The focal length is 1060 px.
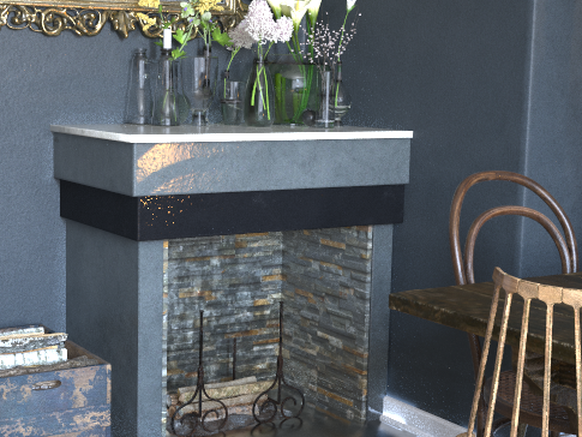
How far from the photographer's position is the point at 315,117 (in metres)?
3.56

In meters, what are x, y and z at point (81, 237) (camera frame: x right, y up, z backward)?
(-0.67, -0.06, -3.37)

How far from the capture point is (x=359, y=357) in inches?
140

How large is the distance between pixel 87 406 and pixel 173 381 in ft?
2.61

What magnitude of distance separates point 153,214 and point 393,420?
1.14 meters

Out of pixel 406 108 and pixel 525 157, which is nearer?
pixel 525 157

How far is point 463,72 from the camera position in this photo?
324cm

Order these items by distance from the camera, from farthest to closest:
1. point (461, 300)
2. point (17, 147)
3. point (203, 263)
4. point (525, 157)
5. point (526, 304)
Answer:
point (203, 263), point (17, 147), point (525, 157), point (461, 300), point (526, 304)

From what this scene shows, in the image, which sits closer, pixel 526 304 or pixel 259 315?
pixel 526 304

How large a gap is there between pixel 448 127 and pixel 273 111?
0.57 meters

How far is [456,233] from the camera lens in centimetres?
246

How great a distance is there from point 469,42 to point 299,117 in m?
0.66

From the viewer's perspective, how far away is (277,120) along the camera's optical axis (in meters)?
3.63

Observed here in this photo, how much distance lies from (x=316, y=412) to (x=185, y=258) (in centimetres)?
69

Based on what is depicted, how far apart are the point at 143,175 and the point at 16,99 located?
0.65m

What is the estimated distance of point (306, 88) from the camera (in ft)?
11.7

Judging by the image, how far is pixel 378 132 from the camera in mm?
3373

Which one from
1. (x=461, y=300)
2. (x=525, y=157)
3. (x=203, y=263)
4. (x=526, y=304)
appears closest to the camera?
(x=526, y=304)

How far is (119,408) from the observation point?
3188 millimetres

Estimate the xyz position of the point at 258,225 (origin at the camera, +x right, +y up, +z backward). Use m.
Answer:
(-0.10, -0.02, -3.20)

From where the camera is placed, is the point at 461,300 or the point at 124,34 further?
the point at 124,34

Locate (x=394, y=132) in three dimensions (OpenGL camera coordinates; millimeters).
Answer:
(325, 272, -3408)

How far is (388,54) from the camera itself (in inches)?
139
